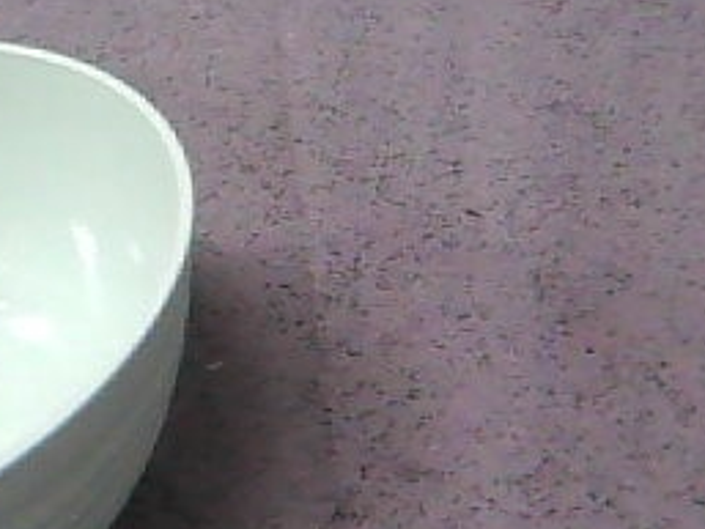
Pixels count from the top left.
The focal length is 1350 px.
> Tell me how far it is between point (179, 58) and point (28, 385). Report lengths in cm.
20.7 centimeters
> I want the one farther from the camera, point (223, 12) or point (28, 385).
point (223, 12)
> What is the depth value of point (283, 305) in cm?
It's roughly 44.0 centimeters from the lens.
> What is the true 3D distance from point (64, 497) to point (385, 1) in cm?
roughly 36.0 centimeters
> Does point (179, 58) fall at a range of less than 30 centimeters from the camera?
Nope.
